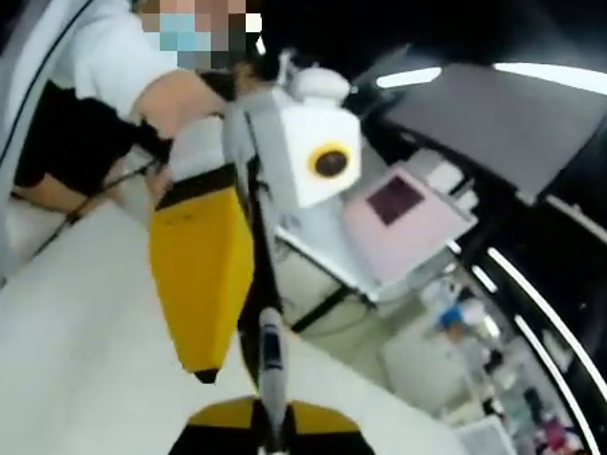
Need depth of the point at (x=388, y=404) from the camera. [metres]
0.543 metres

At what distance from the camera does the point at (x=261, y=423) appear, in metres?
0.081 metres

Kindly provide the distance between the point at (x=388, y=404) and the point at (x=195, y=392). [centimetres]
49.4 centimetres

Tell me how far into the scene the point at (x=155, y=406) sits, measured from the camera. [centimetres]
19.6 centimetres

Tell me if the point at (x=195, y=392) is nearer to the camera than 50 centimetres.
Yes

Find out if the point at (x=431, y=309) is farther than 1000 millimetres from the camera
Yes

